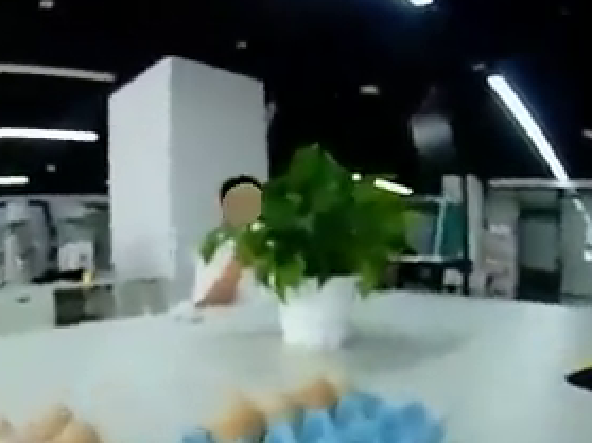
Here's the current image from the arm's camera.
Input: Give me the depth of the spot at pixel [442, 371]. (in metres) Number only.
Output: 0.641
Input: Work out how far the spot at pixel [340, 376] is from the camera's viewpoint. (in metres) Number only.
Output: 0.613
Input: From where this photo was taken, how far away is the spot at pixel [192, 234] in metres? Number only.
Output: 3.464
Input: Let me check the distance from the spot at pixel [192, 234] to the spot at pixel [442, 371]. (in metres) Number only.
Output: 3.012
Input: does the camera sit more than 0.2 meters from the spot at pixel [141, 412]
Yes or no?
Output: Yes.
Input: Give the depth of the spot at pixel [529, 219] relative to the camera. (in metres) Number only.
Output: 6.175
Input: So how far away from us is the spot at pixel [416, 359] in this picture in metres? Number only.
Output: 0.711
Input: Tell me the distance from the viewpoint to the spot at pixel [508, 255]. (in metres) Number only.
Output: 6.296
